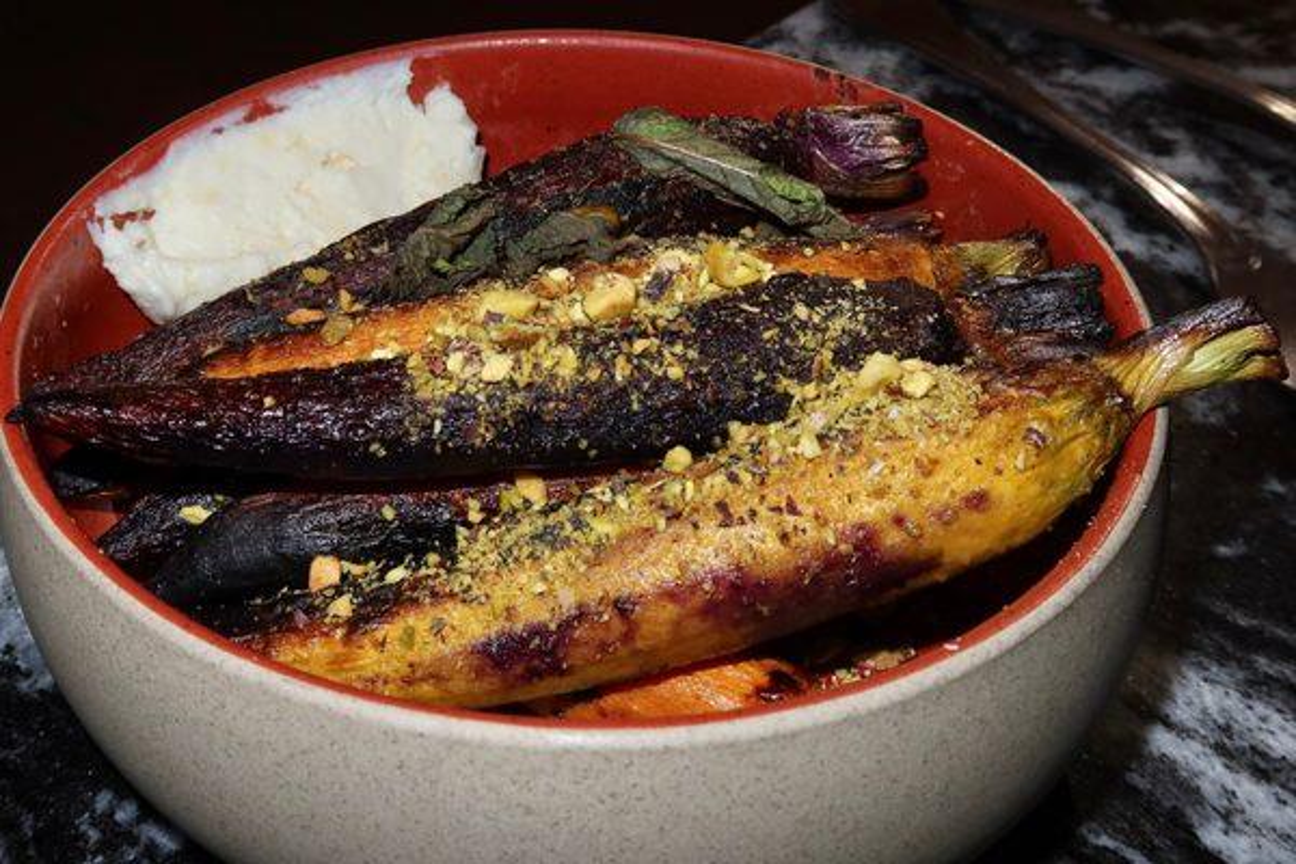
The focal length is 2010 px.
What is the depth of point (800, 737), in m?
0.219
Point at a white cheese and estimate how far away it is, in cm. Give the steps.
Position in the image: (279, 184)
Edges: (106, 262), (465, 111)
Apparent size = √((465 - 106)² + (262 - 111)²) = 389 px
Actual size ≈ 5.8 cm
Distance from the camera = focal length × actual size / apparent size = 2010 × 5.8 / 389 = 30.0 cm
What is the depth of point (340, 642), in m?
0.239
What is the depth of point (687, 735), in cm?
21.7
